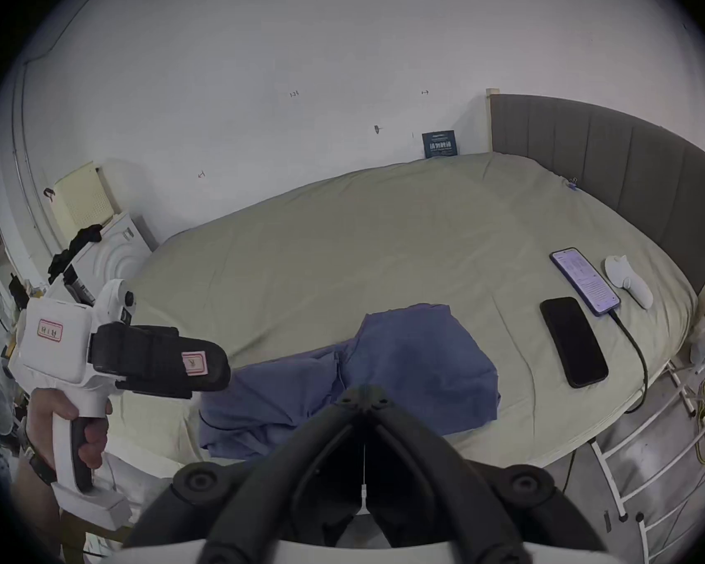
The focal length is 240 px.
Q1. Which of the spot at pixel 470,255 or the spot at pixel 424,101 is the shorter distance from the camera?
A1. the spot at pixel 470,255

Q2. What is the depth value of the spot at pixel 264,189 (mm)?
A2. 1151 millimeters

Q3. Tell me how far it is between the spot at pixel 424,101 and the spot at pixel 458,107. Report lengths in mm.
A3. 184 millimeters

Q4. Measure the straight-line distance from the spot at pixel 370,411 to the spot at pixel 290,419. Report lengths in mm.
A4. 210 millimeters

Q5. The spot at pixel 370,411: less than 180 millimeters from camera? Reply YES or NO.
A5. YES

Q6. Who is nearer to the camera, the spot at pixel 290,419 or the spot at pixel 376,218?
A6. the spot at pixel 290,419

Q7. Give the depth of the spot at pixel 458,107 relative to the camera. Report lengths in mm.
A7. 884 millimeters

